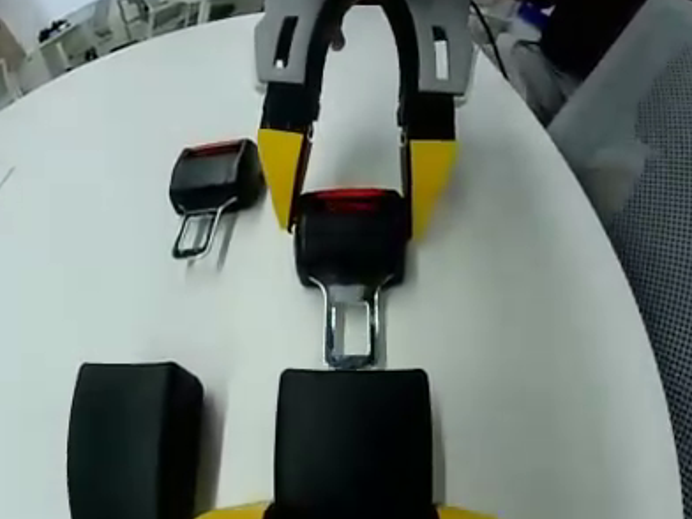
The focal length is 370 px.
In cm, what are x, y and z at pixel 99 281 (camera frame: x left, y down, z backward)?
(14.2, 0.7, -18.4)

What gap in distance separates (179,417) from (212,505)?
3.8cm

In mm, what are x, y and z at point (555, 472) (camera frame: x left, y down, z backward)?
(-86, 81, -115)

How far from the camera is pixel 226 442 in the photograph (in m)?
0.13

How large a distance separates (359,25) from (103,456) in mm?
551

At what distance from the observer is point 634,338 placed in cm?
15.1

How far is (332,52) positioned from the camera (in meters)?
0.38

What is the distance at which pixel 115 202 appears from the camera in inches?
9.00

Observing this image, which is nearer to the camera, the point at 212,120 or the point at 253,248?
the point at 253,248

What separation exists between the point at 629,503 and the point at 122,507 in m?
0.20

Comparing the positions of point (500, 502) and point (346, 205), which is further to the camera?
point (346, 205)

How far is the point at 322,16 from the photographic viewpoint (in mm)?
154

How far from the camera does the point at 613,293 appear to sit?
0.17m

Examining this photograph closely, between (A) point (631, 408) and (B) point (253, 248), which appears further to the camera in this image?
(B) point (253, 248)

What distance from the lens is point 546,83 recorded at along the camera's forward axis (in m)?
0.69

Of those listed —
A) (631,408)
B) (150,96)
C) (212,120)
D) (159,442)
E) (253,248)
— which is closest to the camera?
(159,442)

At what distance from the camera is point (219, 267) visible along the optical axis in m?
0.18

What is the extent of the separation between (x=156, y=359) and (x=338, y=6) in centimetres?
19.2

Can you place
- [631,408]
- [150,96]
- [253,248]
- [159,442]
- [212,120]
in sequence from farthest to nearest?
[150,96], [212,120], [253,248], [631,408], [159,442]

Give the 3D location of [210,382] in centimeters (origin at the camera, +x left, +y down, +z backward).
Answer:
(5.8, 5.1, -14.5)

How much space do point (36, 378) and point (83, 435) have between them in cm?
8.5

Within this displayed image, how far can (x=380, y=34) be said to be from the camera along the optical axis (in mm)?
427

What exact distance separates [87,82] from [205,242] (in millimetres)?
536
